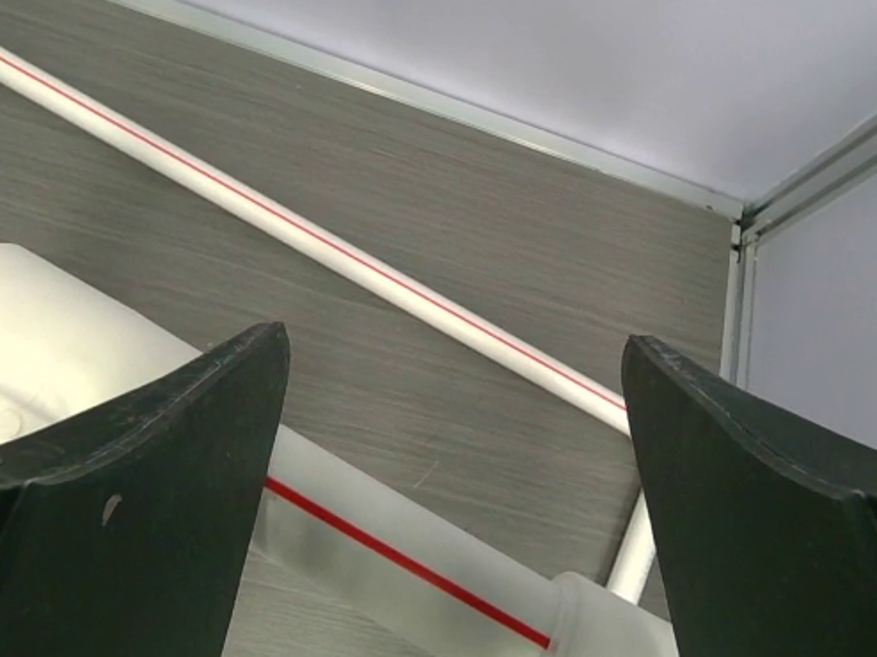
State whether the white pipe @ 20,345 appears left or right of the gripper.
The answer is left.

